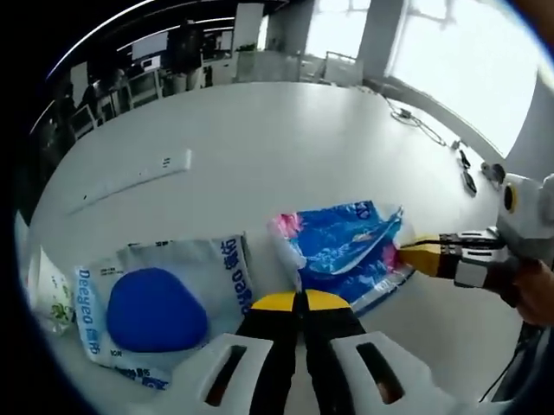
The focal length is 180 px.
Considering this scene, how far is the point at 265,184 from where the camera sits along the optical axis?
22.0 cm

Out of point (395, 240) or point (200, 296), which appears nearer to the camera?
point (200, 296)

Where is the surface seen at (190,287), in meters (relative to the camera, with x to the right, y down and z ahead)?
(-0.084, 0.059, 0.121)

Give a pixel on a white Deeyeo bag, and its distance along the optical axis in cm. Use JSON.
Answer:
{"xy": [156, 307], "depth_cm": 10.0}

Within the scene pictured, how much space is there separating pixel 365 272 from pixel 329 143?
0.244m

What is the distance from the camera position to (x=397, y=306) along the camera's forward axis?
0.459ft

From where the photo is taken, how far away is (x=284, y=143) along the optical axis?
11.44 inches

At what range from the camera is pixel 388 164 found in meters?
0.300

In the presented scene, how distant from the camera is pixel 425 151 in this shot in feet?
1.316

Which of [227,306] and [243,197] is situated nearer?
[227,306]

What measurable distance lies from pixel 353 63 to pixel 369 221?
6.526 ft

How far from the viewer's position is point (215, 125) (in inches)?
12.42

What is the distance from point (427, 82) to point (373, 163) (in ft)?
6.772

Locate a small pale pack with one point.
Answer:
[48,294]

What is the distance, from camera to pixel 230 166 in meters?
0.236

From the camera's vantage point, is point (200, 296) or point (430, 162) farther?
point (430, 162)

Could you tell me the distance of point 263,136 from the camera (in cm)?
30.0

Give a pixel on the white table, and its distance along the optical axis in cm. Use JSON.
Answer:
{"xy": [260, 130], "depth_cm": 31.5}

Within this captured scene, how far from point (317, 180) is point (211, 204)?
0.135 metres

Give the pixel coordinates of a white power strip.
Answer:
(138, 176)

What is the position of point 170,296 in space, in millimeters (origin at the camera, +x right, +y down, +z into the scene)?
(-98, 66, 110)

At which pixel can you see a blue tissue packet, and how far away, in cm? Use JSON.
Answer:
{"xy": [339, 244], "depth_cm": 15.0}
